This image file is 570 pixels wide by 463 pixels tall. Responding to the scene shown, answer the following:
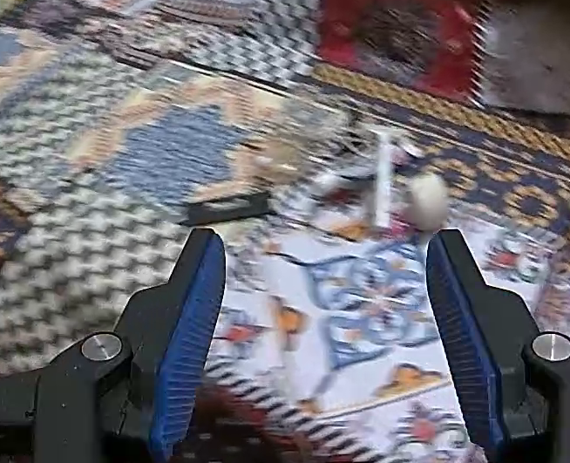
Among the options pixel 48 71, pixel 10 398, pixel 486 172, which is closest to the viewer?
pixel 10 398

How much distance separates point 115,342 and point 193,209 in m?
0.358

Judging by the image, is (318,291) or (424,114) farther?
(424,114)

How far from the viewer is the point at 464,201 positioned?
1.339 ft

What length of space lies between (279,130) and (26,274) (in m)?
0.264

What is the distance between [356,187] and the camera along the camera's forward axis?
0.432 meters

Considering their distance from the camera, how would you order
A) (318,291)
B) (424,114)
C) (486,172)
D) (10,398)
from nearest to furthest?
(10,398) < (318,291) < (486,172) < (424,114)

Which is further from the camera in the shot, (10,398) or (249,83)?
(249,83)

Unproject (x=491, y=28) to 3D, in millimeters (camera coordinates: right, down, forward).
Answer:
(215, -204, 498)

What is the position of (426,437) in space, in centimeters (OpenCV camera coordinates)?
(8.3, 12.9, 30.6)

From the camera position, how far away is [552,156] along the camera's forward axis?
420 mm

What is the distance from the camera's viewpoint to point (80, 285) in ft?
1.351

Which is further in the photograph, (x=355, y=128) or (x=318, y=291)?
(x=355, y=128)

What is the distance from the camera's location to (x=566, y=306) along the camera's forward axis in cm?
37.9

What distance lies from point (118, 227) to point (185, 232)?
6.0cm

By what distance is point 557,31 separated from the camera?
0.464 metres

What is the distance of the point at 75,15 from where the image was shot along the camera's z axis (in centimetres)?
74.3

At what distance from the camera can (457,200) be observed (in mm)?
409

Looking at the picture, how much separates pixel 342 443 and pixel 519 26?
428 millimetres

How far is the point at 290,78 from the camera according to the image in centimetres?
53.0

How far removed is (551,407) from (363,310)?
294 mm

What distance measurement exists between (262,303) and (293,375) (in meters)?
0.059

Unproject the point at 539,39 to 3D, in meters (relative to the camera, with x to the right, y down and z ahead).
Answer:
(0.257, -0.184, 0.474)
